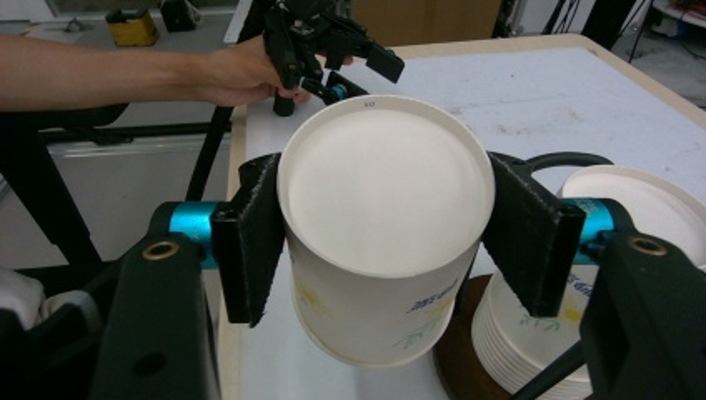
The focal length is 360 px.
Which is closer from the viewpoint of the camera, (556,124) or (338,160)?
(338,160)

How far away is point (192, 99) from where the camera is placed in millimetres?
379

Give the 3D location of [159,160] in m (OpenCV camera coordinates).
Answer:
(-0.695, -0.138, 1.294)

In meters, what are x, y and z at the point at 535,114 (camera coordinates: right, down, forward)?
(0.214, -0.100, 0.421)

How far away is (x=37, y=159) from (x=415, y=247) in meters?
0.529

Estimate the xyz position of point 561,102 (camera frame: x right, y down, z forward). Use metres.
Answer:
(0.255, -0.118, 0.438)

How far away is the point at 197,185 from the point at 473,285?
376mm

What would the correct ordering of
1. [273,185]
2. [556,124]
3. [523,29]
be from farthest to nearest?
[523,29] > [556,124] > [273,185]

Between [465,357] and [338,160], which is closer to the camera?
[338,160]

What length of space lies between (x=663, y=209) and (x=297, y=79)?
0.846 feet

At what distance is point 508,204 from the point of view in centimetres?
9.0

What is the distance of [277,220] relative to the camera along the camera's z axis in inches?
3.72

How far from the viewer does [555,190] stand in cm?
33.1

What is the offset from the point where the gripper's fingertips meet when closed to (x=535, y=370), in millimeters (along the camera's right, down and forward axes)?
(79, 76, 60)

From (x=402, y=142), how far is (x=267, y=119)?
34.2 centimetres

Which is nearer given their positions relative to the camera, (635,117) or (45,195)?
(635,117)

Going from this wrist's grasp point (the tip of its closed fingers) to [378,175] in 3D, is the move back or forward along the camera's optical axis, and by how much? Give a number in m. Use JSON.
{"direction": "back", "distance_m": 0.018}

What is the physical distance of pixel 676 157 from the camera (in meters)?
0.365

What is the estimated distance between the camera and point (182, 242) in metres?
0.071

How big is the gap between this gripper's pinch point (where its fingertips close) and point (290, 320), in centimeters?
16.1

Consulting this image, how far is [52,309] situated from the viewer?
14.94 inches

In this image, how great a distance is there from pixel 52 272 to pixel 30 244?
29.31 inches

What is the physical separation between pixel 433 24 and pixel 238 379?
6.385 feet

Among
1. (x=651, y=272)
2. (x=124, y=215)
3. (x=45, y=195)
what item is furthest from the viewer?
(x=124, y=215)

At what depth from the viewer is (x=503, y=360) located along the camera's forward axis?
0.187 meters

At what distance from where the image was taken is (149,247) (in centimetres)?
7.0

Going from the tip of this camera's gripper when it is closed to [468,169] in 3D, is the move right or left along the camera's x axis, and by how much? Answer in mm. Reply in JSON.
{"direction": "right", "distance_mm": 22}
